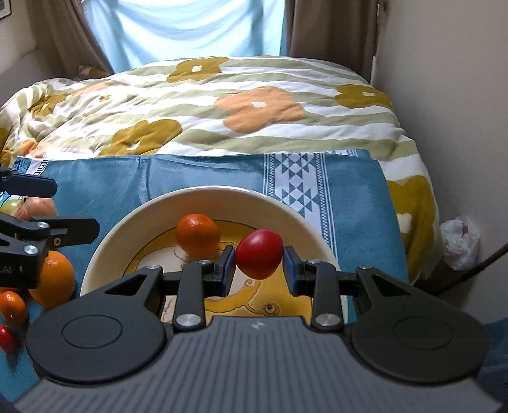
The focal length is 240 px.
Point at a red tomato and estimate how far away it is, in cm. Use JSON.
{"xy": [258, 254], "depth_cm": 13.2}
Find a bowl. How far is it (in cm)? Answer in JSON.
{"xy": [142, 240], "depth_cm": 19.8}
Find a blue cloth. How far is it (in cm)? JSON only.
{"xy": [136, 33], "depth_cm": 114.5}
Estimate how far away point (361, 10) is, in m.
0.887
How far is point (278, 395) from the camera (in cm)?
3.3
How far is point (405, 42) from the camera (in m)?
0.726
